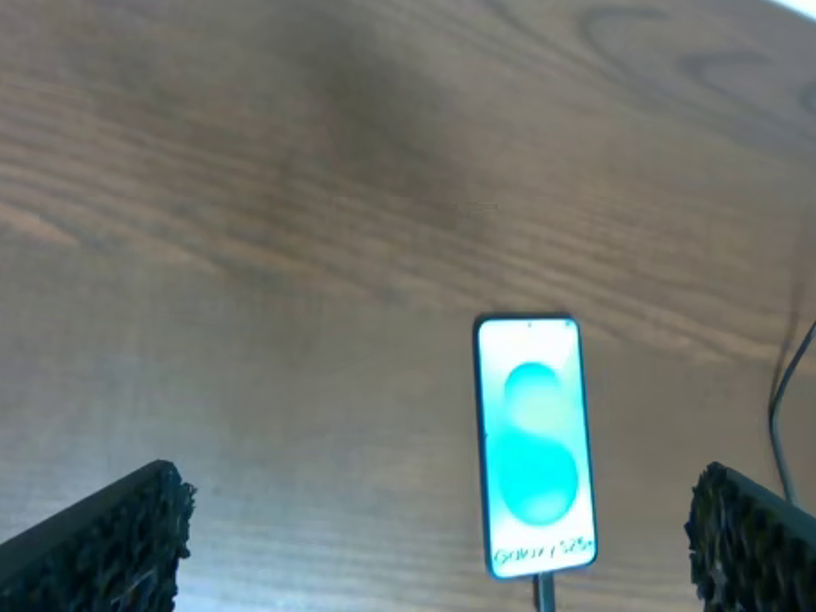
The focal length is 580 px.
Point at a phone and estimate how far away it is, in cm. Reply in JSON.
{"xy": [537, 496], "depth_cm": 36.2}
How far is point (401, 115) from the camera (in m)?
0.385
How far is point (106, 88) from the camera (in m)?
0.324
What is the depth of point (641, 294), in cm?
42.7
